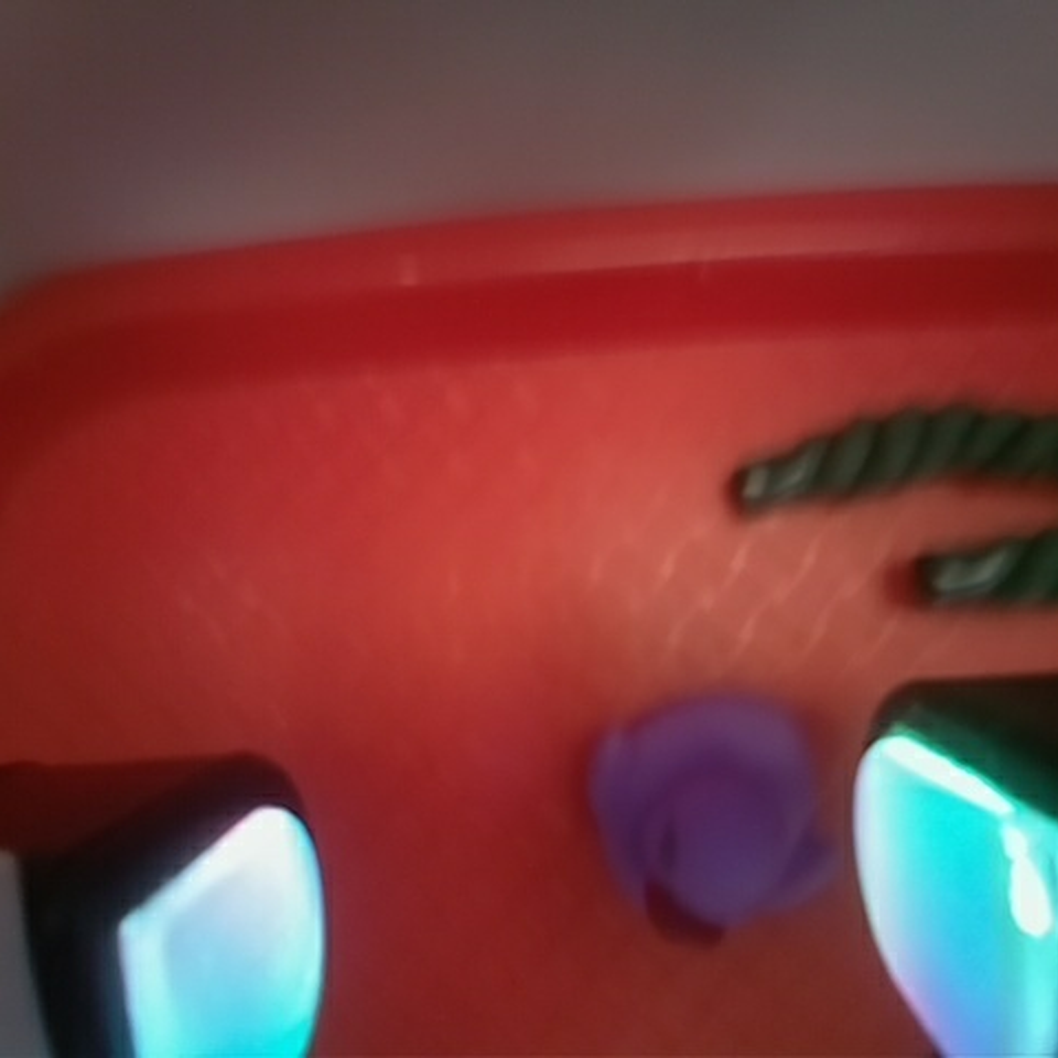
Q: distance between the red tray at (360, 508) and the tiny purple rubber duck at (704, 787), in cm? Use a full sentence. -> The red tray at (360, 508) and the tiny purple rubber duck at (704, 787) sit about 6.9 cm from each other.
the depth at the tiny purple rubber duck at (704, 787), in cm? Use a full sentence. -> Measured from the camera, the tiny purple rubber duck at (704, 787) is 10.8 cm away.
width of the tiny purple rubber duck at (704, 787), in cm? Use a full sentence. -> Side to side, the width of the tiny purple rubber duck at (704, 787) is about 3.4 cm.
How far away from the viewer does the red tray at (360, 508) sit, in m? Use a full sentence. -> Along the camera's viewing axis, the red tray at (360, 508) is 0.115 m out.
